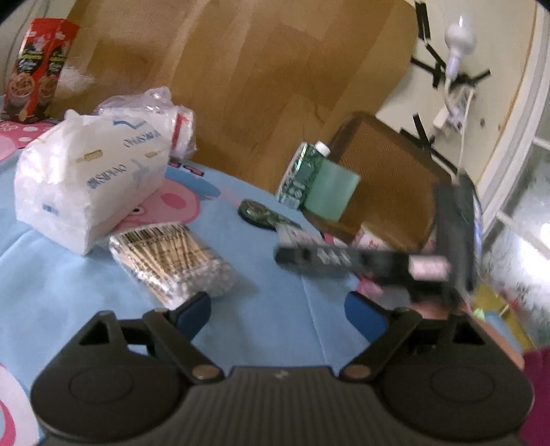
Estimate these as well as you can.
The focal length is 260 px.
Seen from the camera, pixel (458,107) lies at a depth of 0.423m.
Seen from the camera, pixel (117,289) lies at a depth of 0.135m.
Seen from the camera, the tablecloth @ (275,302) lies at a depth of 0.204m.
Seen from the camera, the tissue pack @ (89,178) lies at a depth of 0.130m.
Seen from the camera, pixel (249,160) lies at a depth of 0.494m.
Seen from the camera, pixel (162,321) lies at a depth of 0.083m.
